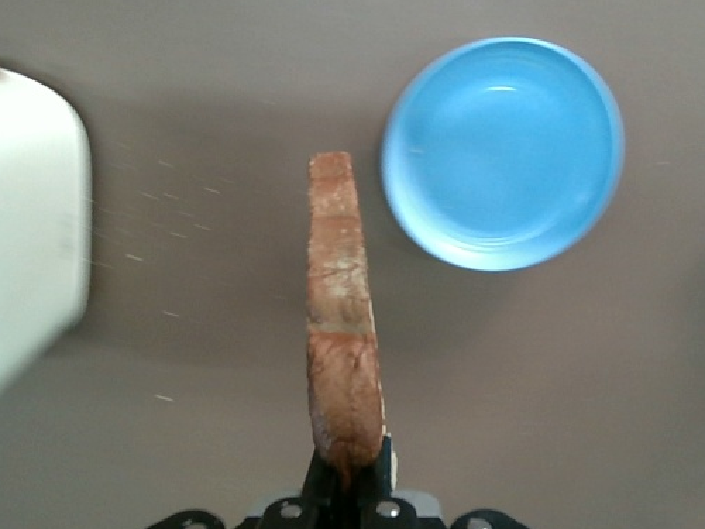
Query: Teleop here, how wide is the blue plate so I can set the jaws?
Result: I'd estimate 20.4 cm.
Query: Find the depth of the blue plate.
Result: The depth is 47.2 cm.
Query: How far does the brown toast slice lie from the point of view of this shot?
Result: Somewhere near 14.1 cm.
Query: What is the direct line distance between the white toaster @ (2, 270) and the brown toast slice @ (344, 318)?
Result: Close to 32.6 cm.
